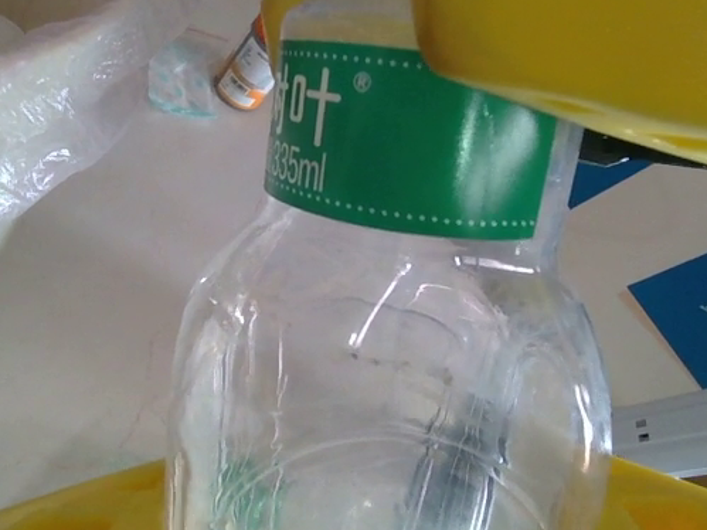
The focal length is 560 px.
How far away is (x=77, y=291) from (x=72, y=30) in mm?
309

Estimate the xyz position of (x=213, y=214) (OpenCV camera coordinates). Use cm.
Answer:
(-13.0, -4.7, 51.7)

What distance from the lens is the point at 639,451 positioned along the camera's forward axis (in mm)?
415

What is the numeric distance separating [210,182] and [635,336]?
22.66 inches

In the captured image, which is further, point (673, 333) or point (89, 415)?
point (673, 333)

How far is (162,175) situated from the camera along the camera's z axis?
0.501 metres

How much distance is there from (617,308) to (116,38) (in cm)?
71.5

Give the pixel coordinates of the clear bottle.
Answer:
[394,357]

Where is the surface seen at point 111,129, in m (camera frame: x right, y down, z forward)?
(-0.080, -0.045, 0.184)

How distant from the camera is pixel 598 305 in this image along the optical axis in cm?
74.0

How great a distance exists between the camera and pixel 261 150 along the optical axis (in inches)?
23.18

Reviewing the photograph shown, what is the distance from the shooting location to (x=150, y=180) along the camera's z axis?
490 mm

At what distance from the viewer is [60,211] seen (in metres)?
0.429

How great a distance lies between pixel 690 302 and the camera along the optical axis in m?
0.666

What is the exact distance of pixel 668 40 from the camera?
4.0 cm

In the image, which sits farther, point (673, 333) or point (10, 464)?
point (673, 333)

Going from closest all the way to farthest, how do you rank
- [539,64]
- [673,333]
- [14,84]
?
[539,64] < [14,84] < [673,333]

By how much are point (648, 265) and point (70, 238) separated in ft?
2.081
